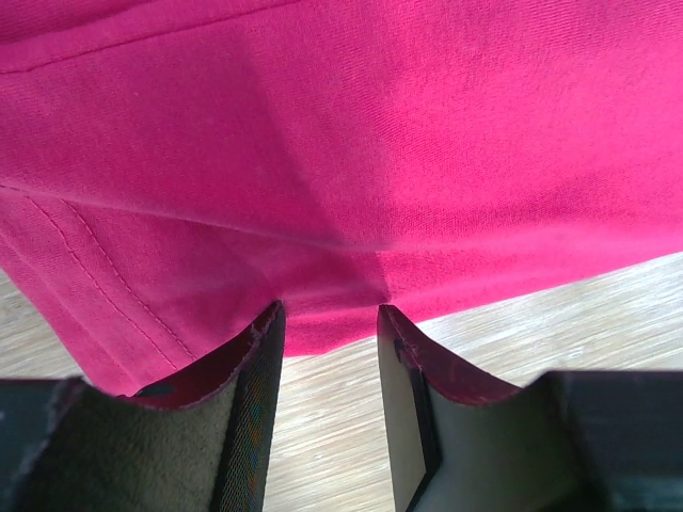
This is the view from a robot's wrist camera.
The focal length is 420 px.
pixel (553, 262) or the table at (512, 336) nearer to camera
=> Closer: pixel (553, 262)
